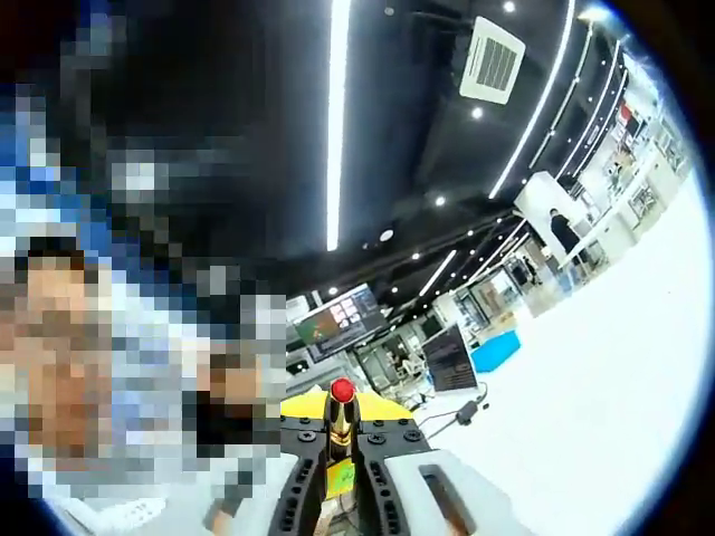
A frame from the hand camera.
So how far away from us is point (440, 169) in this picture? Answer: Close to 279.2 centimetres.
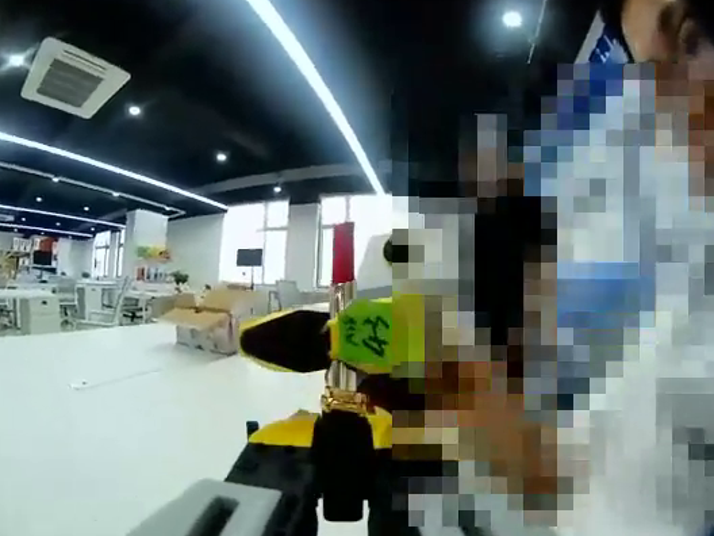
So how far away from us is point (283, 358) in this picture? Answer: Close to 12.9 centimetres.
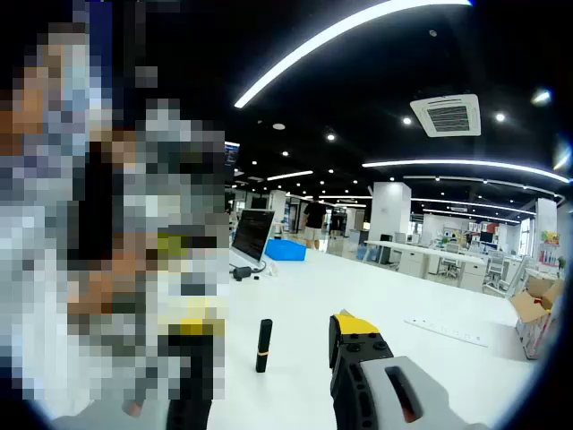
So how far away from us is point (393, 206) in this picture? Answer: Close to 497.6 centimetres.
